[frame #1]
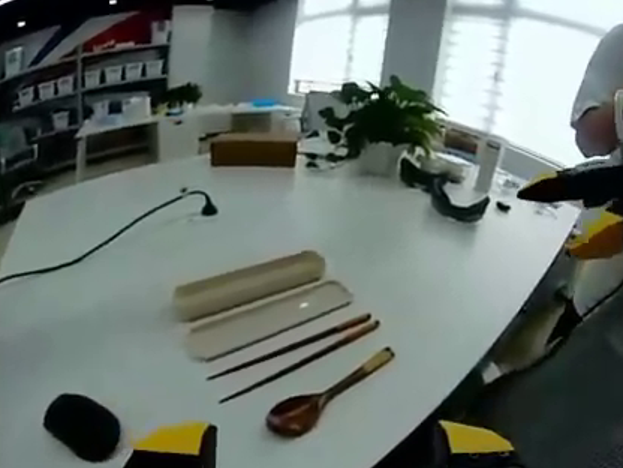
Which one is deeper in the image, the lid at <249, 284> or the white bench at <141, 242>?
The white bench.

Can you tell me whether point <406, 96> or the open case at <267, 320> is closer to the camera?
The open case at <267, 320>.

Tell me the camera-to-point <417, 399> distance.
30.4 centimetres.

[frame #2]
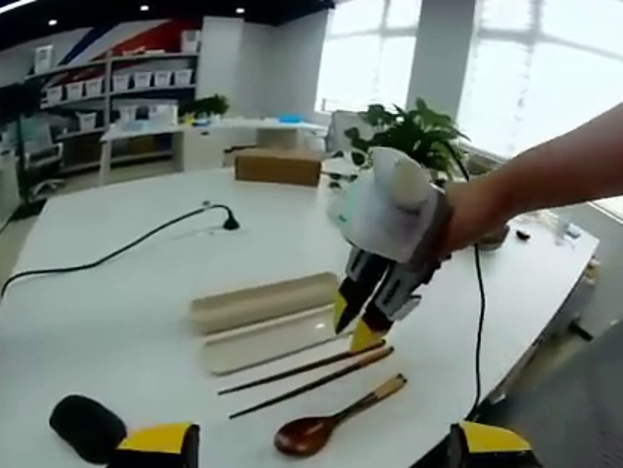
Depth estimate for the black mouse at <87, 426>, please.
21.0 centimetres.

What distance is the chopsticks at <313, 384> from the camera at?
33.6 centimetres.

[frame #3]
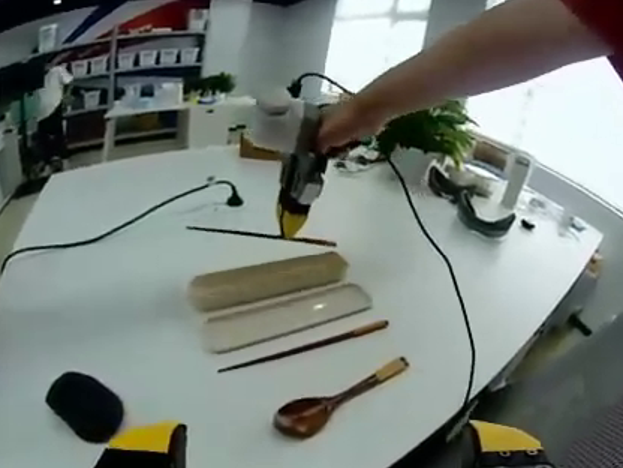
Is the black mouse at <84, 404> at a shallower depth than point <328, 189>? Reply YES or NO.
YES.

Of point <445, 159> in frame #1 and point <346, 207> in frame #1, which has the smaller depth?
Point <346, 207> in frame #1.

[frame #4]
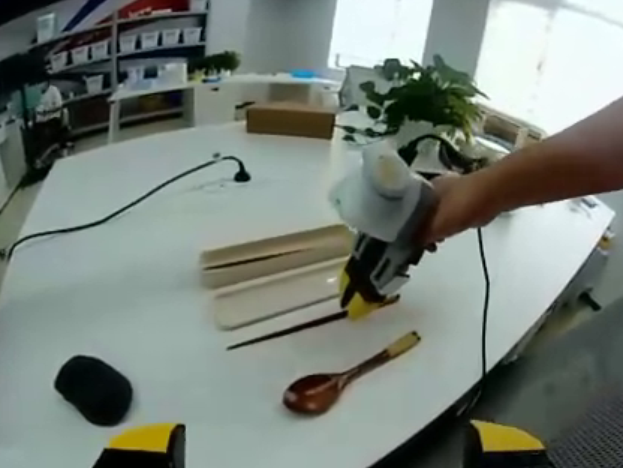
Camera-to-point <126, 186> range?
66.3 centimetres.

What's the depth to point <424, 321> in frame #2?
46.6 centimetres.

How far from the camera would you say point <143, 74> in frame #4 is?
476.0 centimetres.

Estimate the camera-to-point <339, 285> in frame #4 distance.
42.5 centimetres.

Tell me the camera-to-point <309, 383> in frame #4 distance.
27.7 centimetres.

